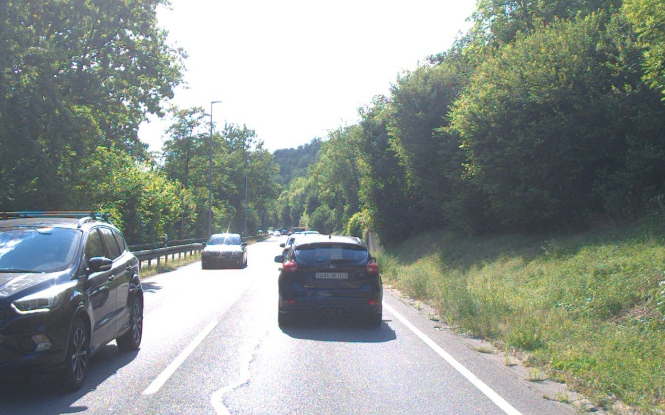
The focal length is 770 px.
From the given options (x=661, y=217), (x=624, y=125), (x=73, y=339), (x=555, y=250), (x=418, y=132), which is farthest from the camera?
(x=418, y=132)

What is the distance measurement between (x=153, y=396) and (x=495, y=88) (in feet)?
58.0

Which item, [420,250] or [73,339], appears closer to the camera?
[73,339]

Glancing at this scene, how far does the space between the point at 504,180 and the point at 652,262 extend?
418 inches

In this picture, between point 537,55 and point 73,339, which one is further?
point 537,55

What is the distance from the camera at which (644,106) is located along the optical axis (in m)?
18.0

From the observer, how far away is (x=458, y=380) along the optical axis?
8080 millimetres

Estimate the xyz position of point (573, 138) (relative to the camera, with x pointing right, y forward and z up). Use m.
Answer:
(6.11, 19.68, 1.67)

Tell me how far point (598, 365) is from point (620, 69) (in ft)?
38.2

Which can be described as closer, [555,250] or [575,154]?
[555,250]

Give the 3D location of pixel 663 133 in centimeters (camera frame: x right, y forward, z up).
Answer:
(727, 1709, 154)

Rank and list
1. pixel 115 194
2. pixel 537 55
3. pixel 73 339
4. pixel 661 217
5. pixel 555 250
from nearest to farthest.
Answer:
1. pixel 73 339
2. pixel 661 217
3. pixel 555 250
4. pixel 537 55
5. pixel 115 194

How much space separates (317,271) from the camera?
12.0m

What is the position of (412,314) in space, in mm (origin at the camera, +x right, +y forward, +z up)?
(1514, 14486, -1923)

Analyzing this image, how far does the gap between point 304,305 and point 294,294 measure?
243 mm

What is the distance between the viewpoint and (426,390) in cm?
759

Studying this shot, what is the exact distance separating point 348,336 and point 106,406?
5160 millimetres

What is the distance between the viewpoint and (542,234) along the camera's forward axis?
2256 cm

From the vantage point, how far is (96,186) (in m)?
41.6

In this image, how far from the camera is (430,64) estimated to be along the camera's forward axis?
1324 inches

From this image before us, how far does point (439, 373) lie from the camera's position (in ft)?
27.8

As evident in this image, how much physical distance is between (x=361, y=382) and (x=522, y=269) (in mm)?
10988

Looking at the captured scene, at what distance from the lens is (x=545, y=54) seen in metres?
20.8
